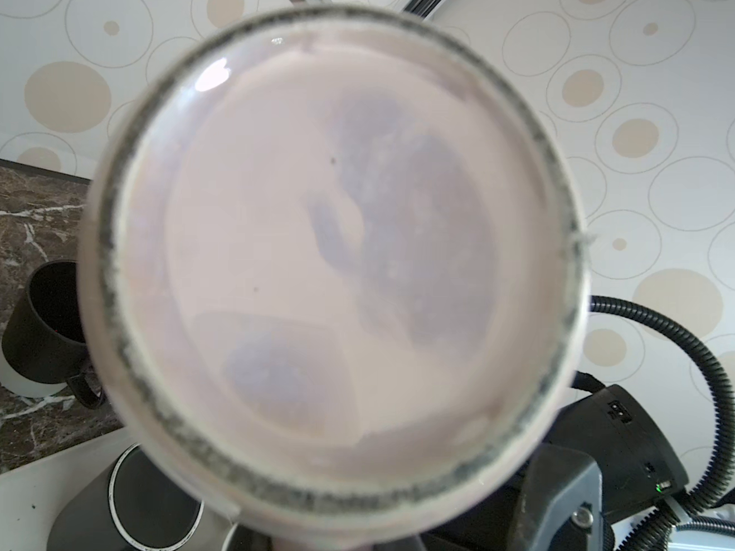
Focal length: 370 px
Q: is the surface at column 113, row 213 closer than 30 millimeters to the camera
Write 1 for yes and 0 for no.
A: 0
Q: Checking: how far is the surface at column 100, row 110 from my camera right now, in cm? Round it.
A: 50 centimeters
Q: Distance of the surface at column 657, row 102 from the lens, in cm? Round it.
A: 64 centimeters
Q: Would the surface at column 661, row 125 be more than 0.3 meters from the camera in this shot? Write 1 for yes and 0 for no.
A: 1
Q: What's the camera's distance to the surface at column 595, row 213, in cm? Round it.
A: 67 centimeters
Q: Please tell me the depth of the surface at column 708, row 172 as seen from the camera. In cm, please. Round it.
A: 62 centimeters
